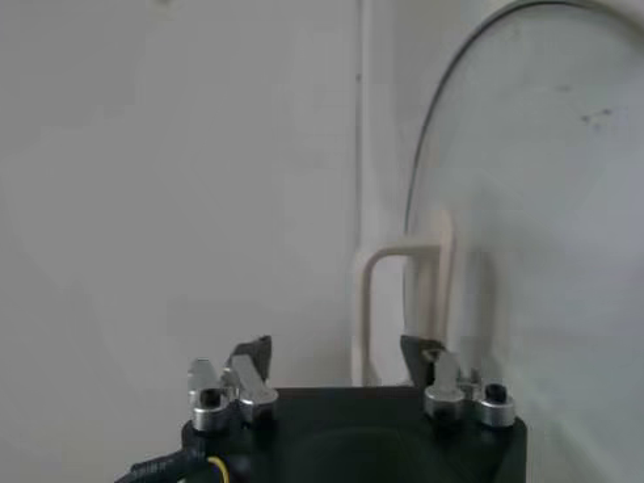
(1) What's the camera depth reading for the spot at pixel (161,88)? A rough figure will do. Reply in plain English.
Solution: Looks like 56 cm.
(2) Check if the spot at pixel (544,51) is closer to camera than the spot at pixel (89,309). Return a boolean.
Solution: true
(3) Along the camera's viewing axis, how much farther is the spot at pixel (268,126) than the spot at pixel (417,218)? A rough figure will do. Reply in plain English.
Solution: Around 24 cm, I think.
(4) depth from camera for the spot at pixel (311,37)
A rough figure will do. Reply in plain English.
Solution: I'd say 57 cm.
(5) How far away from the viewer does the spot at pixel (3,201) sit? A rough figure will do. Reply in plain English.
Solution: The spot at pixel (3,201) sits about 57 cm away.
